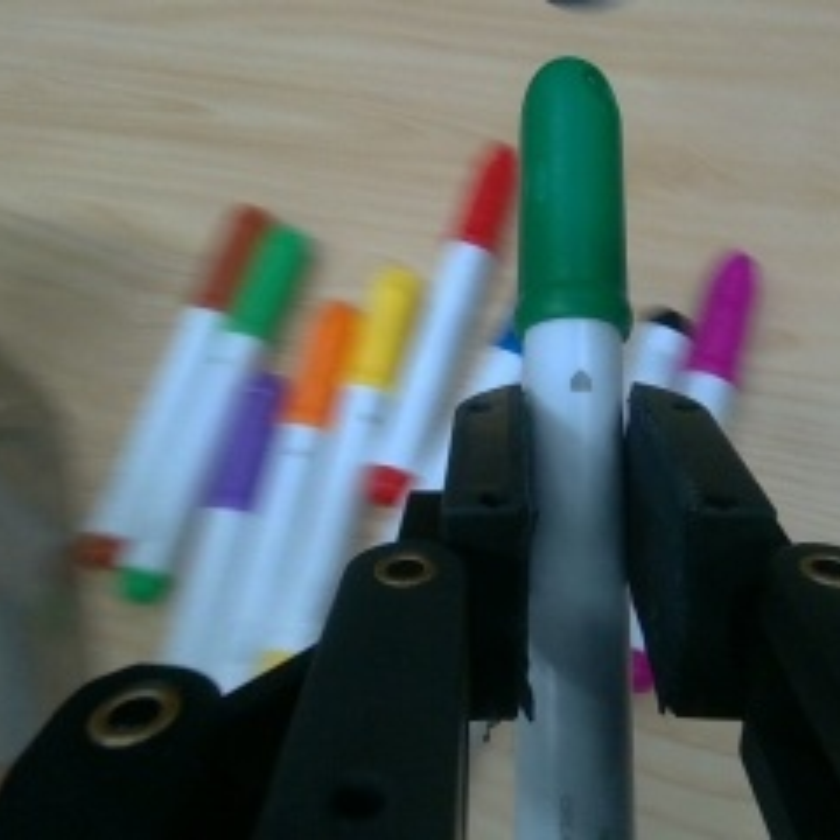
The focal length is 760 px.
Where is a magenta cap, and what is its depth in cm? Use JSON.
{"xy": [729, 302], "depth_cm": 23.0}
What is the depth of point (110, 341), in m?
0.277
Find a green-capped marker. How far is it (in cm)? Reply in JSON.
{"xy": [575, 271], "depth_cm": 11.0}
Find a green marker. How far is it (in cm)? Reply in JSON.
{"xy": [267, 295], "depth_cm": 25.9}
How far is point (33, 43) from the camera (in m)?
0.362
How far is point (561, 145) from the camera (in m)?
0.119
